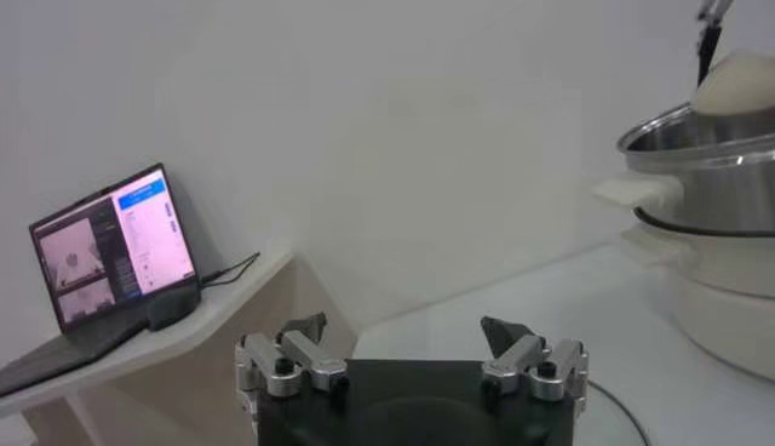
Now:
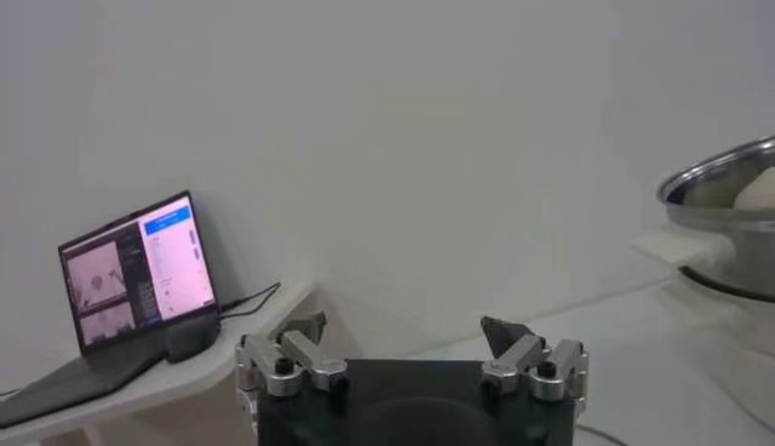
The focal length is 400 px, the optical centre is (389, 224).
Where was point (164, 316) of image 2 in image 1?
[143, 290]
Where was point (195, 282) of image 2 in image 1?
[174, 255]
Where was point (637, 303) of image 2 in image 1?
[605, 257]
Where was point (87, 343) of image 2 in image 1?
[67, 321]
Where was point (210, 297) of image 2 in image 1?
[189, 269]
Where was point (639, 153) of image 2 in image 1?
[607, 111]
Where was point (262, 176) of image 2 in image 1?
[235, 146]
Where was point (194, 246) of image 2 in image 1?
[170, 219]
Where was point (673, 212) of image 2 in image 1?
[631, 159]
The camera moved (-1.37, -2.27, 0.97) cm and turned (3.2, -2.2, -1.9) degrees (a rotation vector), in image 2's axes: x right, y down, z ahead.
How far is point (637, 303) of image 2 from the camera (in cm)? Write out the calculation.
Same point in image 1: (605, 257)
Lens distortion: small
Corrected for the turn = (605, 257) rotated by (-3.2, 2.2, 1.9) degrees = (625, 288)
Shift in y = 288 - 303 = -15 px
Pixels from centre = 288 - 224 = 64 px
Depth = (focal length · move down - pixels from centre · move ahead) / shift = (400 · (-2.27) - 64 · 0.97) / (-15) = (-908 - 62.08) / (-15) = -970.08 / (-15) = 64.7 cm
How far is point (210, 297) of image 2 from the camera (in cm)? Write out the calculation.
Same point in image 1: (189, 269)
Lens distortion: small
Corrected for the turn = (189, 269) rotated by (-3.2, 2.2, 1.9) degrees = (205, 284)
Shift in y = 284 - 297 = -13 px
Pixels from centre = 284 - 224 = 60 px
Depth = (focal length · move down - pixels from centre · move ahead) / shift = (400 · (-2.27) - 60 · 0.97) / (-13) = (-908 - 58.2) / (-13) = -966.2 / (-13) = 74.3 cm
